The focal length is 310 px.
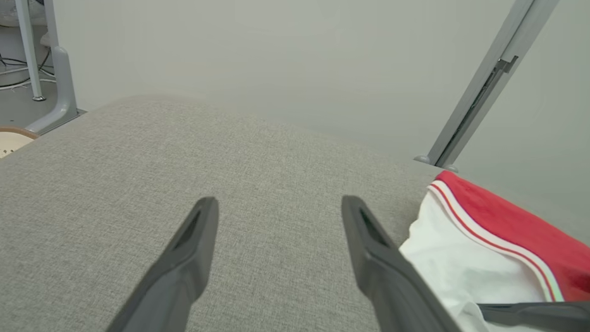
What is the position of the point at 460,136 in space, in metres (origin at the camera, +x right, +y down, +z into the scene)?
(0.382, -0.066, 0.726)

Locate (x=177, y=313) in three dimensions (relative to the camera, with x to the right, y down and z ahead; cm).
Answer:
(-2.6, 3.3, 6.8)

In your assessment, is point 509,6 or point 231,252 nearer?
point 231,252

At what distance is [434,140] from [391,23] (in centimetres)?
28.1

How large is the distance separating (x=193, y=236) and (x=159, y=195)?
18.8 cm

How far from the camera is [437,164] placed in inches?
30.94

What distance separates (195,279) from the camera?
0.077 metres

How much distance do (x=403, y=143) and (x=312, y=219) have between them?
0.558 metres

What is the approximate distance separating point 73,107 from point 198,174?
2.653 feet

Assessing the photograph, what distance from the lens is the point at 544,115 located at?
2.171 ft

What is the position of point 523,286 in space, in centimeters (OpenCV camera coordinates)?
(16.3, 8.6, 21.6)

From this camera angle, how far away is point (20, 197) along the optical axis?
0.224 meters

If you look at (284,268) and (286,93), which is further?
(286,93)

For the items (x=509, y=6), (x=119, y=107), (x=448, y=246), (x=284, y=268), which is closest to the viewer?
(x=284, y=268)

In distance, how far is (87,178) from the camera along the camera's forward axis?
0.253 meters

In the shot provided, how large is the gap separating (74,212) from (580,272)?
1.249ft

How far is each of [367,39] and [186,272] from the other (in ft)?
2.199

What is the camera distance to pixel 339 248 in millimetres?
240

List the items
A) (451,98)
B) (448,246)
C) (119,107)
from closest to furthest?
(448,246)
(119,107)
(451,98)

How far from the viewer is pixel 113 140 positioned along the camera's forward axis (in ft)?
1.010

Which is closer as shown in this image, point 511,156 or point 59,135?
point 59,135

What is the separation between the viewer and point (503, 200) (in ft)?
0.906

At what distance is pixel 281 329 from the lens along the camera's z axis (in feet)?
0.582
